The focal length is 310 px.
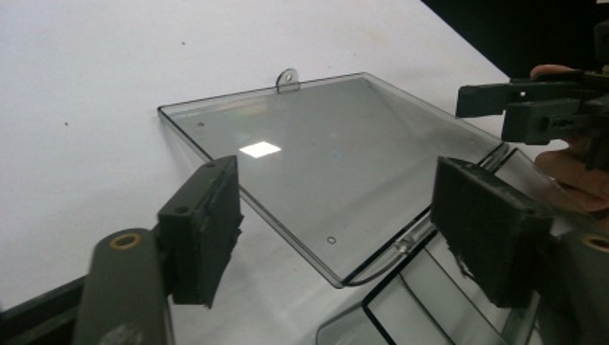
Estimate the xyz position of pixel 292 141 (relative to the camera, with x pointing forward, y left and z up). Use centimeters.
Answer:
(18.8, 0.7, 1.9)

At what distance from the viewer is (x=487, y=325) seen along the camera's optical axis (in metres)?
0.163

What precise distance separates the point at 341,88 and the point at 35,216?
20.6cm

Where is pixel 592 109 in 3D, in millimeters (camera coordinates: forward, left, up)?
(202, -188, 41)

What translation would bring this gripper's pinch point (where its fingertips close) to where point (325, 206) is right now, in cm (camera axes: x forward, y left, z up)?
(5.7, -0.1, -1.6)

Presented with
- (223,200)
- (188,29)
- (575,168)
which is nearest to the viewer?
(223,200)

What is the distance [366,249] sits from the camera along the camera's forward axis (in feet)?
0.529

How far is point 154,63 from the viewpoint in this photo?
0.180 metres

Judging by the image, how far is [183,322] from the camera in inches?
4.28

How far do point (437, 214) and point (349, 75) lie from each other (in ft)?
0.643

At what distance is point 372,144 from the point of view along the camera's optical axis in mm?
221

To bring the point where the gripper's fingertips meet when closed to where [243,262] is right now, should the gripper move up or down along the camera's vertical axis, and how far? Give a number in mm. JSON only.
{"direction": "down", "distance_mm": 36}

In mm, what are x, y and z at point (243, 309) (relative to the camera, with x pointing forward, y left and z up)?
(120, 24, -53)

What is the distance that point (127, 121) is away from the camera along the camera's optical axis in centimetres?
14.9

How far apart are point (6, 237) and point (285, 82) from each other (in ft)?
0.557

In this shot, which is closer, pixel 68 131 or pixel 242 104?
pixel 68 131

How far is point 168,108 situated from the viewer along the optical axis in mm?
164

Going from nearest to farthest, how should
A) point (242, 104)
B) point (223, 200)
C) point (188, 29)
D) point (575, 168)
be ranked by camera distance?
1. point (223, 200)
2. point (242, 104)
3. point (188, 29)
4. point (575, 168)

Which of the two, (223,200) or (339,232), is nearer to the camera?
(223,200)

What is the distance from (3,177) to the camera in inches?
4.44

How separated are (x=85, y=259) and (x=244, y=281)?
0.057 metres

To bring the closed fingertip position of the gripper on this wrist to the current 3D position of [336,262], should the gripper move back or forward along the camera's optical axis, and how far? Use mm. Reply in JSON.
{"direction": "forward", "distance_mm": 38}

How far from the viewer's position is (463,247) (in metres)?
0.085

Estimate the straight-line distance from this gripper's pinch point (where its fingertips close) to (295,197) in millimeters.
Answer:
55

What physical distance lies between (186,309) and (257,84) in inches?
5.77

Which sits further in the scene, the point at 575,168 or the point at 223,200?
the point at 575,168

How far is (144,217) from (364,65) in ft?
0.784
